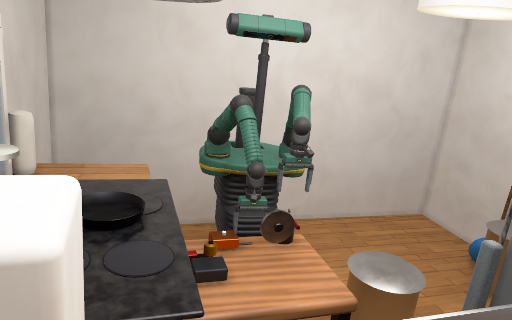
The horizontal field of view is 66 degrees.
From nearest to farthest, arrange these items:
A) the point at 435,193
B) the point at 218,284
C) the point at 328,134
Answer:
the point at 218,284 → the point at 328,134 → the point at 435,193

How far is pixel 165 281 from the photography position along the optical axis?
42.85 inches

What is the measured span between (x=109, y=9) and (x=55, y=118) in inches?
34.98

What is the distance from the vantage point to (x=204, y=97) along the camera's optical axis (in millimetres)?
3198

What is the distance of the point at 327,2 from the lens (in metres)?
3.269

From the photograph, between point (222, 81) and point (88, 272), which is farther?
point (222, 81)

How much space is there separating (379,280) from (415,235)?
6.337 ft

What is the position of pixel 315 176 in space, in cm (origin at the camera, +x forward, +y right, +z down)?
(374.3, 56.5, 15.7)

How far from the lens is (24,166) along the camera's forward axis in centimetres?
178.7

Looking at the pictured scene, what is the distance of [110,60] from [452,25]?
3.069m

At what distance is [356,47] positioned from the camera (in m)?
3.470

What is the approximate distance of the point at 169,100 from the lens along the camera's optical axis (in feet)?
10.242

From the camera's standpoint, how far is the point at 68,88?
287.9 centimetres

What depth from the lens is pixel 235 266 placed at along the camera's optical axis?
1473mm

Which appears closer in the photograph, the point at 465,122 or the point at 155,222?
the point at 155,222

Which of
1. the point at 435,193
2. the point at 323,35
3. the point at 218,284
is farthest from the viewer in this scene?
the point at 435,193

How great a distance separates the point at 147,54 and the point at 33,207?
259.3 cm

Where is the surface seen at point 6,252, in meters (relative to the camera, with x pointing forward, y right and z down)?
(0.479, -0.303, 0.112)

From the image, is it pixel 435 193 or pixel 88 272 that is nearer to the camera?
pixel 88 272

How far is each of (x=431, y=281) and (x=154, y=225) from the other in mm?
2420

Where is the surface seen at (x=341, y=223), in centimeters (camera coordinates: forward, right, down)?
(383.5, 83.2, 61.8)

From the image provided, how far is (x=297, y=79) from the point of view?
11.134 ft

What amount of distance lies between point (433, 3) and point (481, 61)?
260.2cm
